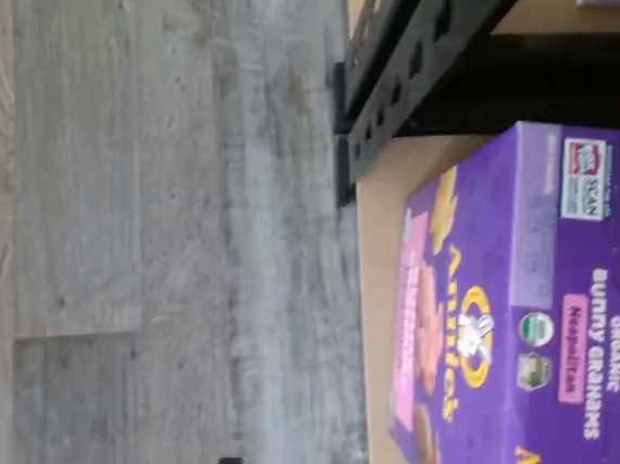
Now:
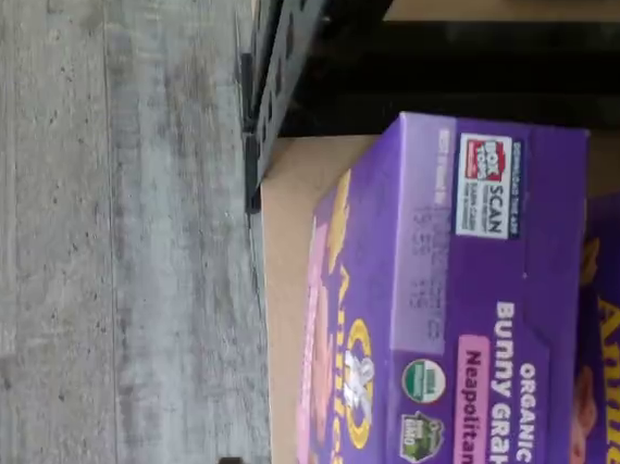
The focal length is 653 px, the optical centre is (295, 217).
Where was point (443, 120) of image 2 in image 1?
[550, 127]
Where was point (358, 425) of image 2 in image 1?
[475, 369]
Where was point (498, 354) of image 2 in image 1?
[594, 309]
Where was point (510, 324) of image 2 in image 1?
[604, 286]
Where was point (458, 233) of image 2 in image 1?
[563, 216]
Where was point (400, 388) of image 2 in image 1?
[517, 335]
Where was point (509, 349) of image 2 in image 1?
[603, 305]
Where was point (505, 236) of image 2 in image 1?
[600, 218]
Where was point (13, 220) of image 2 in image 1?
[137, 211]
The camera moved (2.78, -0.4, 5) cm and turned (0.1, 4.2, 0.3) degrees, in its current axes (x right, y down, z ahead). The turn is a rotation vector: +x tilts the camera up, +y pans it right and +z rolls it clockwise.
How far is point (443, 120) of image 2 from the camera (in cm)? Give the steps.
In image 1: (550, 127)
Lens distortion: small
With the camera's turn undone = (550, 127) rotated by (-0.1, -4.2, -0.3) degrees = (496, 129)
Disparity in x = 496 − 443 = 53 px
Pixels from centre = 496 − 295 = 201 px
Depth = (focal length × move right − pixels from centre × move ahead) / disparity = (653 × 2.78 − 201 × 5) / 53 = (1815.34 − 1005) / 53 = 810.34 / 53 = 15.3 cm
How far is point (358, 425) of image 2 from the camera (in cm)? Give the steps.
In image 1: (475, 369)
Lens distortion: small
With the camera's turn undone = (475, 369) rotated by (-0.1, -4.2, -0.3) degrees = (425, 367)
Disparity in x = 425 − 358 = 67 px
Pixels from centre = 425 − 295 = 130 px
Depth = (focal length × move right − pixels from centre × move ahead) / disparity = (653 × 2.78 − 130 × 5) / 67 = (1815.34 − 650) / 67 = 1165.34 / 67 = 17.4 cm
